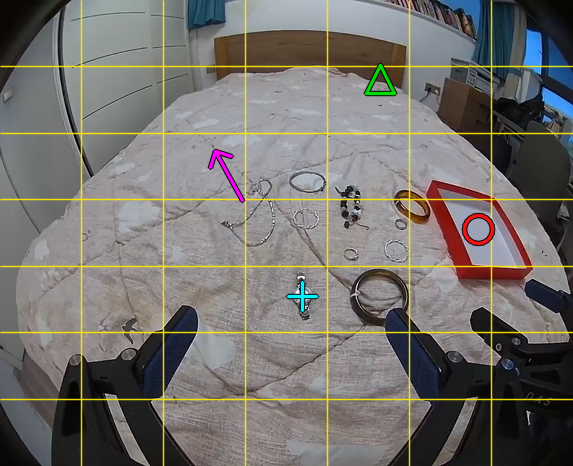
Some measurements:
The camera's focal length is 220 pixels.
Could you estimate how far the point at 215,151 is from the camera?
48.7cm.

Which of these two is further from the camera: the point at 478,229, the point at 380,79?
The point at 380,79.

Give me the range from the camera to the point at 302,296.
25.4cm.

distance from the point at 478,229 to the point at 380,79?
167.1cm.

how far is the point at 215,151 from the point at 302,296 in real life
42.2cm.

